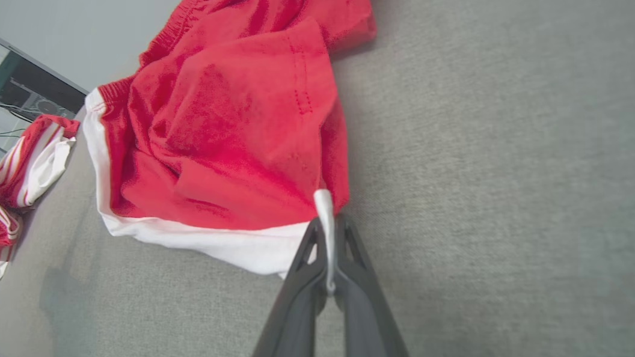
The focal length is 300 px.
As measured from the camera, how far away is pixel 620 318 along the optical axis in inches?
2.79

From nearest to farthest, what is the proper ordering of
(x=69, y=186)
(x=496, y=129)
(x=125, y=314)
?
1. (x=496, y=129)
2. (x=125, y=314)
3. (x=69, y=186)

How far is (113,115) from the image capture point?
23.1cm

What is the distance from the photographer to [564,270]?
3.19 inches

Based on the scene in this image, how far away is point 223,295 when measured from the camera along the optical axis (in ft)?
0.488

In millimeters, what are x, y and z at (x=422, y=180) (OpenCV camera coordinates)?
(41, 1, 115)

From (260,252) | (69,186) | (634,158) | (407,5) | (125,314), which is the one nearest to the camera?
(634,158)

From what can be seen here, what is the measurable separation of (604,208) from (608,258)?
15mm

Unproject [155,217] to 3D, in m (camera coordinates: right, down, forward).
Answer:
(-0.102, 0.025, 0.187)

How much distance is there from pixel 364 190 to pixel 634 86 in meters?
0.097

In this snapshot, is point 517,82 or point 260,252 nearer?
point 517,82

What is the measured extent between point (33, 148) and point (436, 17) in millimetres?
510

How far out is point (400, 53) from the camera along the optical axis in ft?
0.491

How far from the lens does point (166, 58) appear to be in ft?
0.770

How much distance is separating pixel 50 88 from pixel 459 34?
1751mm

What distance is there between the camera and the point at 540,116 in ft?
0.336

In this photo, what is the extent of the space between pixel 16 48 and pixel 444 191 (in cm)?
114.9

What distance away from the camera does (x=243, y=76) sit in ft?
0.490

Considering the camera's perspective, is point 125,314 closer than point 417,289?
No

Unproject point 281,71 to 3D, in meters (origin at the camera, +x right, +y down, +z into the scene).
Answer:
(-0.018, -0.053, 0.151)

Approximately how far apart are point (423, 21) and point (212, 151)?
0.130 meters

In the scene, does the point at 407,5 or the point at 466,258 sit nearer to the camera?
the point at 466,258

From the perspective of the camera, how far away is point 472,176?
106 millimetres
